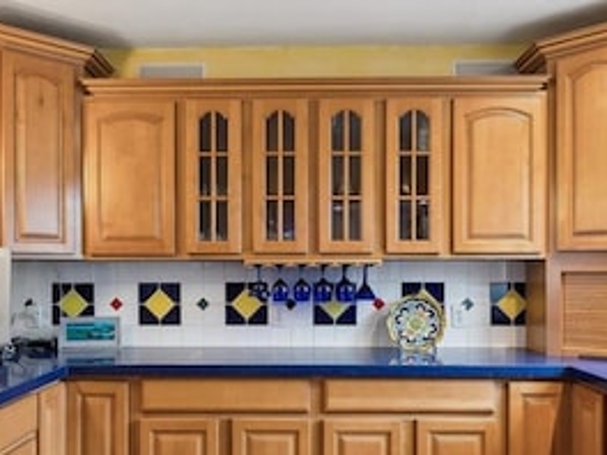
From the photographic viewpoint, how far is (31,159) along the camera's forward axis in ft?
9.09

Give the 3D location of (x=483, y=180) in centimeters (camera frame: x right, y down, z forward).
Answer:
(83, -20, 292)

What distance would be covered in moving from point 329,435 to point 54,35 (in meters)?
2.26

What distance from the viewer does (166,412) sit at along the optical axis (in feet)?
8.35

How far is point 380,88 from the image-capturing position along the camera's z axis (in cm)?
297

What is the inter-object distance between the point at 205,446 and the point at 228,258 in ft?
2.88

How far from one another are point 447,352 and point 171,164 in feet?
5.23

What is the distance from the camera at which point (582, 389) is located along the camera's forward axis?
2.48m

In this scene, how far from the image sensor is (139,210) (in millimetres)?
2901

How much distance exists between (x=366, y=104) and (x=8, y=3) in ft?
5.31

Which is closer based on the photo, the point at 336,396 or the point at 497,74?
the point at 336,396

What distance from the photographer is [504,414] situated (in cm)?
256

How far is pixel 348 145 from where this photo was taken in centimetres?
296

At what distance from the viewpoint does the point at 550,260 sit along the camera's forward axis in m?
2.89

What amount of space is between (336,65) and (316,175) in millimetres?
656

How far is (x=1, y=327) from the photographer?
7.62ft

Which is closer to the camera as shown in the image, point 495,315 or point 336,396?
point 336,396

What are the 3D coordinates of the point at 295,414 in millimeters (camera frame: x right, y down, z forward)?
(-38, 801, 2550)

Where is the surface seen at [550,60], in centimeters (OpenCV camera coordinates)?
(112, -74, 296)

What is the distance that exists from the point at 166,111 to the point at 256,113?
1.39ft

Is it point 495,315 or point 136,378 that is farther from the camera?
point 495,315
